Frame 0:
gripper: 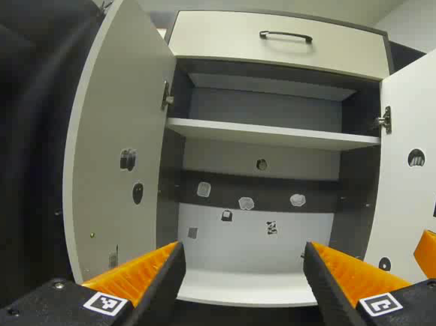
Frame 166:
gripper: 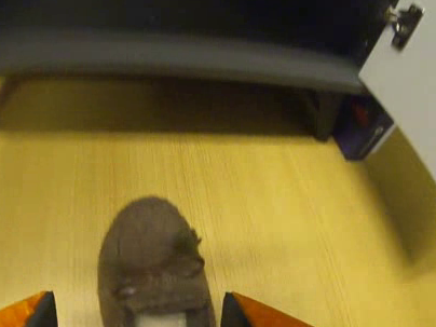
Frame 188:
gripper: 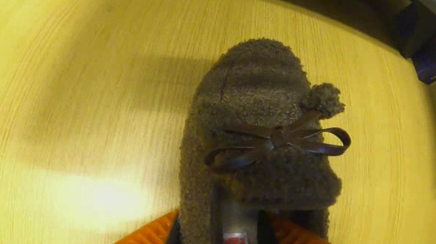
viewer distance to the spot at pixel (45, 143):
15cm
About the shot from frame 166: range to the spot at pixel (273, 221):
38cm
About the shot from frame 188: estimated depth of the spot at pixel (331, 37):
25cm
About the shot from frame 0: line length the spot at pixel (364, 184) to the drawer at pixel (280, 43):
44cm
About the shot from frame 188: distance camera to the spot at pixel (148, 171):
17cm
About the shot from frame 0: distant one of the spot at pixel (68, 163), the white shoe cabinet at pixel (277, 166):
the white shoe cabinet at pixel (277, 166)
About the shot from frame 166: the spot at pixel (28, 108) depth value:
40cm
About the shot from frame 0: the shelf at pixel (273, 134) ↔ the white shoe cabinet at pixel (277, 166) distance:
25cm
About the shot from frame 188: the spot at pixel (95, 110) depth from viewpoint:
17cm
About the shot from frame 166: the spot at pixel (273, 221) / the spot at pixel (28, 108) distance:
35cm
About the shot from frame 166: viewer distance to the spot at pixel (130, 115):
44cm
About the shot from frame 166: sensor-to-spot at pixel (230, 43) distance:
36cm
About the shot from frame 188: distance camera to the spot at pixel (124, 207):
15cm
